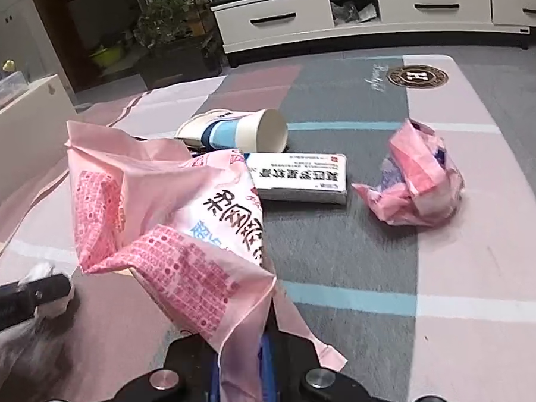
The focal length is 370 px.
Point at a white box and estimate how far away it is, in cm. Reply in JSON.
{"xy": [300, 184], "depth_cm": 27.1}
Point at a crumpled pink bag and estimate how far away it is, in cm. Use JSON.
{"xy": [416, 181], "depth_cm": 21.3}
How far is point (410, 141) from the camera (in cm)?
22.2
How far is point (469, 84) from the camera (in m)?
0.38
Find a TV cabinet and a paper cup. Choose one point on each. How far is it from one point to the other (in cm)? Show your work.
TV cabinet: at (398, 7), depth ≈ 147.0 cm
Paper cup: at (242, 129), depth ≈ 32.0 cm
Difference in the image plane ≈ 121.1 cm
Depth difference = 147.0 - 32.0 = 115.0 cm
Distance = √(difference in the image plane² + depth difference²) = √(121.1² + 115.0²) = 167.0 cm
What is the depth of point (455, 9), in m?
1.38
